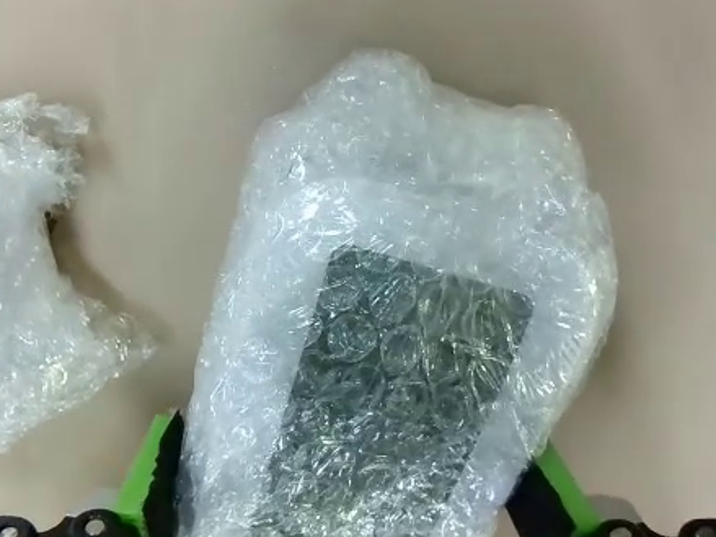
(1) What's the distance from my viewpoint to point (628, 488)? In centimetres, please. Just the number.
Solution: 18.4
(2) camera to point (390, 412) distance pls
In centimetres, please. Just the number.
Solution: 11.4
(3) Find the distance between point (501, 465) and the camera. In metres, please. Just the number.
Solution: 0.119
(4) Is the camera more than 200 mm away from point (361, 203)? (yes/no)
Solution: No.
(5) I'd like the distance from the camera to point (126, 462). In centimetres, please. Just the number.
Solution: 17.8
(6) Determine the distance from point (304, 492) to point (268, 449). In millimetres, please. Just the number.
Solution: 13
